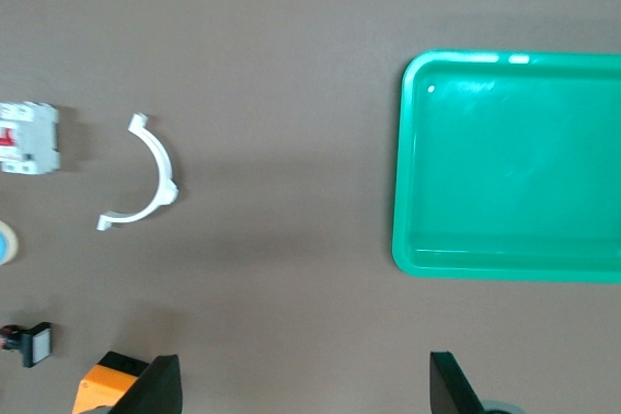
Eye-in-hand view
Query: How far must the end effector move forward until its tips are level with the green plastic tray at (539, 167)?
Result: 35.2 centimeters
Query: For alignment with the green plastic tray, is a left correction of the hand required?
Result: no
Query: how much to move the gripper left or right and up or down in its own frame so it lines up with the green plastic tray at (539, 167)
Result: right by 26.2 centimeters, up by 6.7 centimeters
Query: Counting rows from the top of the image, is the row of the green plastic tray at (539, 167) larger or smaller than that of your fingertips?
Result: smaller
